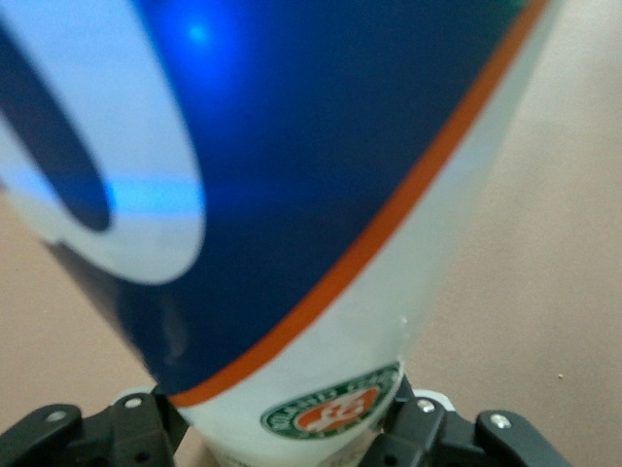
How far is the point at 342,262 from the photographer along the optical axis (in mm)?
62

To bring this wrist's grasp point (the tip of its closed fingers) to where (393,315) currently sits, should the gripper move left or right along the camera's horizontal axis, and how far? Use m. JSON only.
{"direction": "right", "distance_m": 0.027}

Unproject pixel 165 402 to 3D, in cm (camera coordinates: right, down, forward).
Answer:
(-4.8, 5.3, 12.0)

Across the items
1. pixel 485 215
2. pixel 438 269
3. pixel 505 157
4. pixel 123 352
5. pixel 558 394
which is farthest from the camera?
pixel 505 157

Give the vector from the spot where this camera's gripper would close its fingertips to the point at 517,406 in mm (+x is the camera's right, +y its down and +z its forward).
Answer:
(107, 17, 12)

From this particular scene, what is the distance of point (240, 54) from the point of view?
0.208 ft

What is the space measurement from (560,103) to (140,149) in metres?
0.408

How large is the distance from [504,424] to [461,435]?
0.012m

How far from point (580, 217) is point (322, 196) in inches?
10.18

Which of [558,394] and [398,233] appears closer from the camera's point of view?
[398,233]

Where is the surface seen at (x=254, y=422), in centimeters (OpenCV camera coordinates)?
(-1.4, 4.3, 8.8)

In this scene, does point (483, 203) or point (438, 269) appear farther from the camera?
point (483, 203)

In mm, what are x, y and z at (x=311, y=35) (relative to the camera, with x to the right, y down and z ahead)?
(0, -33, 62)

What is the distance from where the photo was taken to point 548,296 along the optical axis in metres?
0.216

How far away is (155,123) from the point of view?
2.71 inches

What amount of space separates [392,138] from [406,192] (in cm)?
1.1

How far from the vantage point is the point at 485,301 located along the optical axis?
0.215m

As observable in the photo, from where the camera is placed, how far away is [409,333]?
0.203 m

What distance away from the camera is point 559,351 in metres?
0.194

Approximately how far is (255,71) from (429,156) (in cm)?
3.3

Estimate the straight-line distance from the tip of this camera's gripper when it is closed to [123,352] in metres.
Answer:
0.099

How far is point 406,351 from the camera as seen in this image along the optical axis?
195mm

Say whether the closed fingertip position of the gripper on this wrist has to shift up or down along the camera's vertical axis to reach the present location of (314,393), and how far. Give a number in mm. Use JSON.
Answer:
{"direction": "up", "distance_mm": 29}

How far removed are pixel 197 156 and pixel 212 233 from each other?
0.052ft

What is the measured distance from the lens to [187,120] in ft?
0.224

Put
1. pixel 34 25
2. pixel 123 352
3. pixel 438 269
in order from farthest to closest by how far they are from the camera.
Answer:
pixel 438 269 → pixel 123 352 → pixel 34 25

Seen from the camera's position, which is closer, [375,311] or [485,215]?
[375,311]
